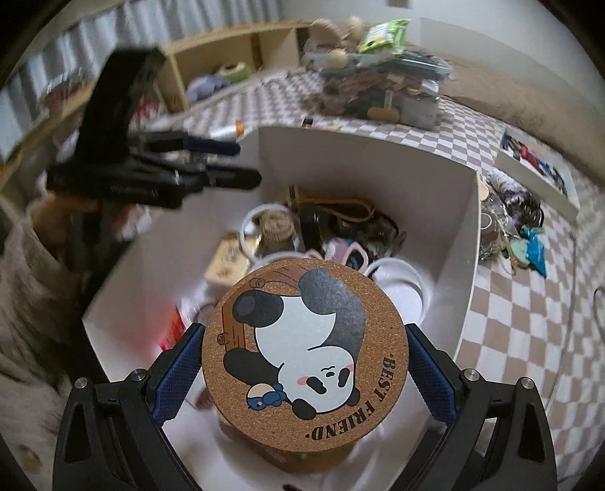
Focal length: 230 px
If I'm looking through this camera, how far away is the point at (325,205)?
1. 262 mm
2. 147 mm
1
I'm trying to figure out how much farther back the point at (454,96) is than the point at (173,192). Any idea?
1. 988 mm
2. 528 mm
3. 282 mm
2
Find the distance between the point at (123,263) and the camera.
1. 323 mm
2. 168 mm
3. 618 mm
2
